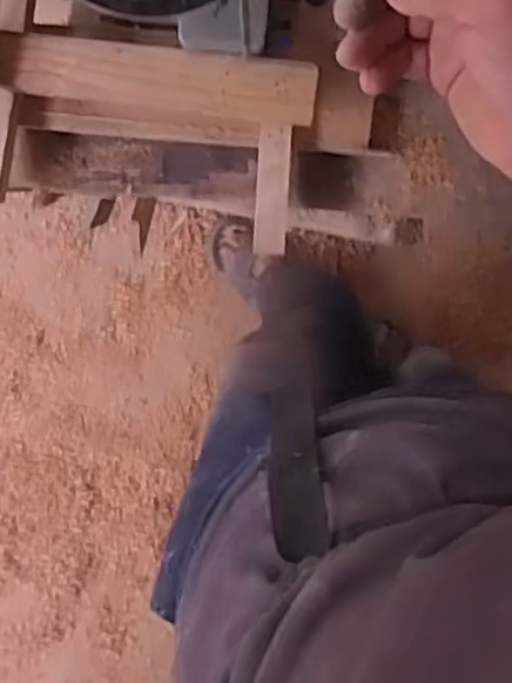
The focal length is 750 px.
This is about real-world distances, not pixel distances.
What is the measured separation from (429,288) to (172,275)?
0.454 meters

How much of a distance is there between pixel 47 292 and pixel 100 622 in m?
0.597

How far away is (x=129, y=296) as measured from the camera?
1.293m

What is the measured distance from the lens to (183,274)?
4.226ft

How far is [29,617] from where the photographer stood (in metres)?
1.410

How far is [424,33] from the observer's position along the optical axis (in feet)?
1.135

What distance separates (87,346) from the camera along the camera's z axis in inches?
51.56

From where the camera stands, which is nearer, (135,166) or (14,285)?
(135,166)

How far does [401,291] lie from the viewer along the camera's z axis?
1.344 m

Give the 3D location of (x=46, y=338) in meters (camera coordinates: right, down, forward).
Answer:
(-0.367, -0.007, 1.304)

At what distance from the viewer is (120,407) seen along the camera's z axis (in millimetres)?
1327

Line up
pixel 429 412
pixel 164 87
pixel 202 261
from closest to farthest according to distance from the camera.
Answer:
pixel 429 412, pixel 164 87, pixel 202 261

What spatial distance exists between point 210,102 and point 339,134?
117mm

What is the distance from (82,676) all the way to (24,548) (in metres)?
0.254

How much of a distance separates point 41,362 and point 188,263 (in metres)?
0.310

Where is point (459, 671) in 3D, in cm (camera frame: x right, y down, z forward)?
(6.2, 10.1, 25.3)

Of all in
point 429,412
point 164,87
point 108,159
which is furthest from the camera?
point 108,159

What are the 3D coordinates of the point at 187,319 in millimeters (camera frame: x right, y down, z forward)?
(-121, -41, 1308)

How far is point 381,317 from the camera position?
1334 mm

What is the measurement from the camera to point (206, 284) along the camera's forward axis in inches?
51.09

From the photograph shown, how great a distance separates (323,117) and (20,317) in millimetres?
848

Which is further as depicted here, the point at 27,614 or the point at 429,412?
the point at 27,614

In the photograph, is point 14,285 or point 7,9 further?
point 14,285
